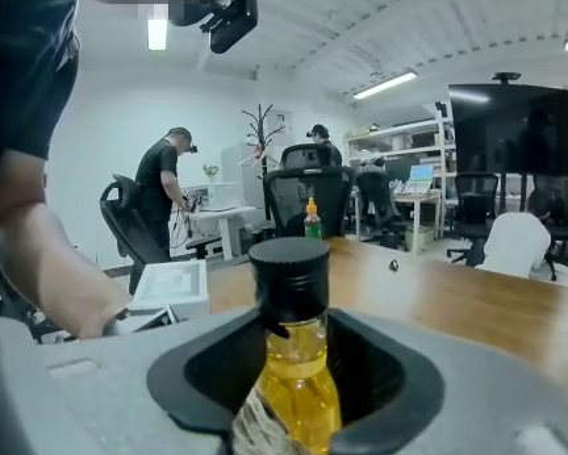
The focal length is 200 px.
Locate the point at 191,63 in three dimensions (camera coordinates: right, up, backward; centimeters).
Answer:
(-141.9, 237.1, -224.8)

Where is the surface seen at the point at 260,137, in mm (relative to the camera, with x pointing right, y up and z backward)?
(-224, 839, -1744)

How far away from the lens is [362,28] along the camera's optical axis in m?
1.601

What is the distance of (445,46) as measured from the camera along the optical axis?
1671 millimetres

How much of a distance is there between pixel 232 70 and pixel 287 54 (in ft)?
2.977

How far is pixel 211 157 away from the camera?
262.6 cm

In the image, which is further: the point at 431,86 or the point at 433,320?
the point at 431,86

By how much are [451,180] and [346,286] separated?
3536 millimetres

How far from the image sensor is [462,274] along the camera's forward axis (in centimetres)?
36.8

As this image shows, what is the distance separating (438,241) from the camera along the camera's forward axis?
251.8 centimetres

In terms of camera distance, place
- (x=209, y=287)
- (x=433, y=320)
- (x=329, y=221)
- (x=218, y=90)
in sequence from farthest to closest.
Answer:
1. (x=218, y=90)
2. (x=329, y=221)
3. (x=209, y=287)
4. (x=433, y=320)

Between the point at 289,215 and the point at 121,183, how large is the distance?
862mm

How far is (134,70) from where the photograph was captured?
6.213 ft

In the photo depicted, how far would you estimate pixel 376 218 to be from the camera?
249.3 centimetres

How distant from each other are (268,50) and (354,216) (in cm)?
285.7

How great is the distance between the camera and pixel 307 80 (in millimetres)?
3127

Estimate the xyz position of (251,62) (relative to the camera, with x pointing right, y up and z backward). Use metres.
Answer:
(-0.554, 2.600, -2.544)

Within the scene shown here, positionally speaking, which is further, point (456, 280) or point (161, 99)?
point (161, 99)

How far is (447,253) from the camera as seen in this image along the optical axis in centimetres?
203.0

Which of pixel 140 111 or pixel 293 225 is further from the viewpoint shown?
pixel 140 111

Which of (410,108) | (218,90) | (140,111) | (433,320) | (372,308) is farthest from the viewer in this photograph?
(410,108)

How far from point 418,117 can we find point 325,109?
2.321 meters

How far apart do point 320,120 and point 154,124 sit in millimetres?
2765
